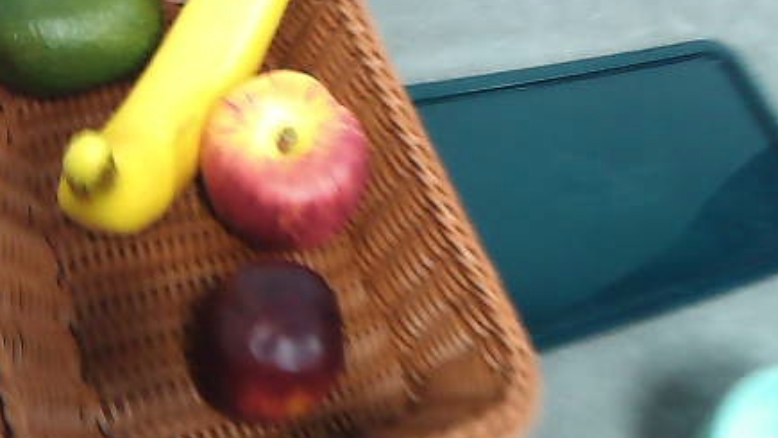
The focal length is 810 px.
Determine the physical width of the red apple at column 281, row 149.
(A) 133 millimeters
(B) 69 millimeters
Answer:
B
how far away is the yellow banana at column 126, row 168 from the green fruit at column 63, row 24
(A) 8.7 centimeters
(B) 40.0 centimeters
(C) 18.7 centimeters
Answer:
A
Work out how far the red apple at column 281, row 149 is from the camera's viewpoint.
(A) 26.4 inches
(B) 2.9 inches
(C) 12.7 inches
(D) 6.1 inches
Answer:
C
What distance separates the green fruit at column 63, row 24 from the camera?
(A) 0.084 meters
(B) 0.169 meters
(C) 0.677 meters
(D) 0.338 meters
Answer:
D
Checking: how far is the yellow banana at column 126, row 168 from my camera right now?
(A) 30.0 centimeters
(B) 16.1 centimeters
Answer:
A
